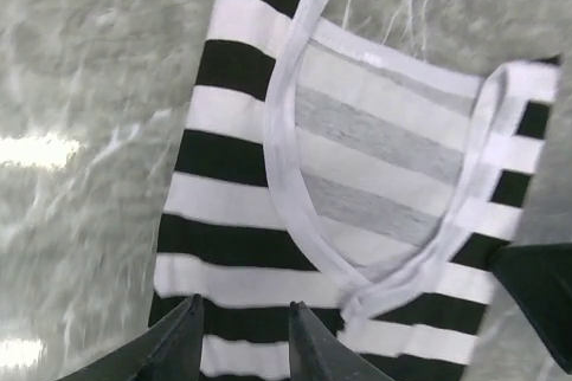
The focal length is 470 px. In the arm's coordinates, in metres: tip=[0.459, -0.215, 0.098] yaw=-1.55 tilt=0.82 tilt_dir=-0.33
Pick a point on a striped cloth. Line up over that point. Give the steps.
Striped cloth: pixel (329, 187)
Where the gripper would land: (198, 274)
Gap right in the picture ≈ 0.069 m
Gap up in the picture ≈ 0.042 m
Picture right, in the arm's axes = (cos(yaw), sin(yaw)) = (cos(-1.55), sin(-1.55)) = (0.021, -1.000)
Picture up, in the arm's axes = (-sin(yaw), cos(yaw)) = (1.000, 0.021)
Move = gap right × picture right + gap up × picture up = 0.069 × (0.021, -1.000) + 0.042 × (1.000, 0.021) = (0.043, -0.068) m
Target = tip + move = (0.459, -0.215) + (0.043, -0.068) = (0.502, -0.283) m
Distance to move = √(0.043² + (-0.068)²) = 0.080 m
Lined up to begin with (within 0.02 m)? 0.080 ≥ 0.02, so no
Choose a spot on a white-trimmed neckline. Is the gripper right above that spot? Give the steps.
White-trimmed neckline: pixel (366, 299)
Where the gripper would land: (198, 274)
Gap right in the picture ≈ 0.095 m
Gap up in the picture ≈ -0.019 m
Picture right, in the arm's axes = (cos(yaw), sin(yaw)) = (cos(-1.55), sin(-1.55)) = (0.021, -1.000)
Picture up, in the arm's axes = (-sin(yaw), cos(yaw)) = (1.000, 0.021)
Move = gap right × picture right + gap up × picture up = 0.095 × (0.021, -1.000) + (-0.019) × (1.000, 0.021) = (-0.017, -0.095) m
Target = tip + move = (0.459, -0.215) + (-0.017, -0.095) = (0.442, -0.310) m
Distance to move = √((-0.017)² + (-0.095)²) = 0.097 m
Lined up (within 0.02 m)? 0.097 ≥ 0.02, so no
